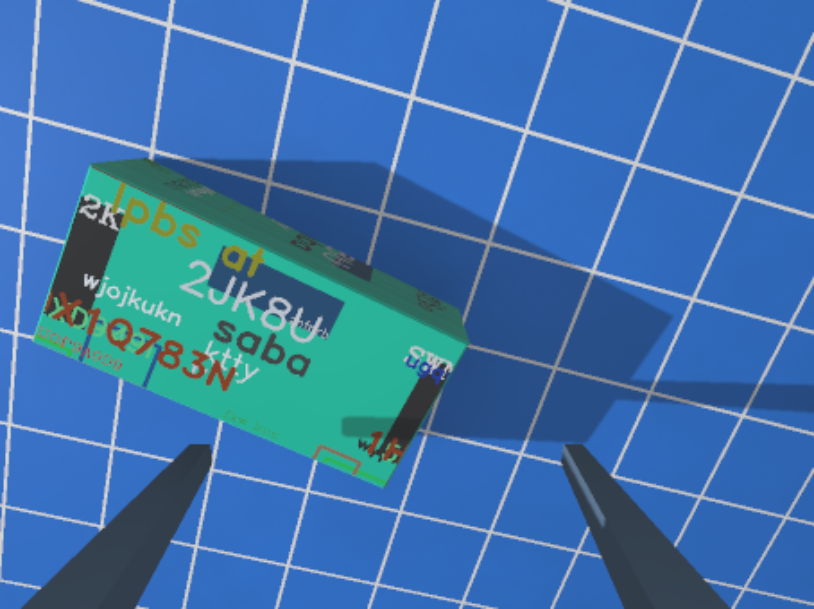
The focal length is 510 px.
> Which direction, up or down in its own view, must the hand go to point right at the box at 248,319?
up
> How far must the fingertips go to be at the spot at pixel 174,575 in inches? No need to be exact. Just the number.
6
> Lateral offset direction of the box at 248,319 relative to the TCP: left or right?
left
